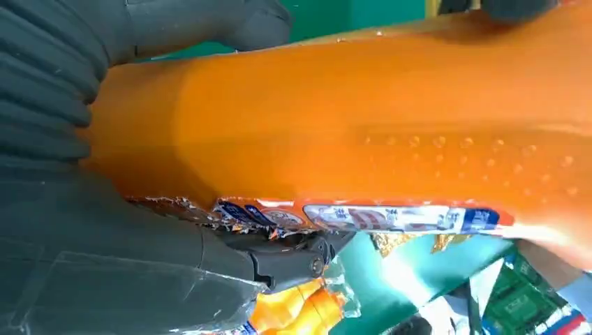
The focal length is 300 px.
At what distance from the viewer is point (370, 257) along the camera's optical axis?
1.555 ft

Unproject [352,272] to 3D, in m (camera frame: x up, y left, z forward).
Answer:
(-0.163, -0.088, 0.476)

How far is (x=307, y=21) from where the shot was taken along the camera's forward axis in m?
0.226

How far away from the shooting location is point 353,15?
0.780 ft

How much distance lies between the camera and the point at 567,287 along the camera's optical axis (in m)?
0.624

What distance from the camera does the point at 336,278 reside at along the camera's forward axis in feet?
1.100

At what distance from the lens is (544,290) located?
2.297m

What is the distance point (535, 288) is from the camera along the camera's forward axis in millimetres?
2316

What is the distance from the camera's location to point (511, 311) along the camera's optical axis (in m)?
2.236

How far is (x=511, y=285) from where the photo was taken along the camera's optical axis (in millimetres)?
2363
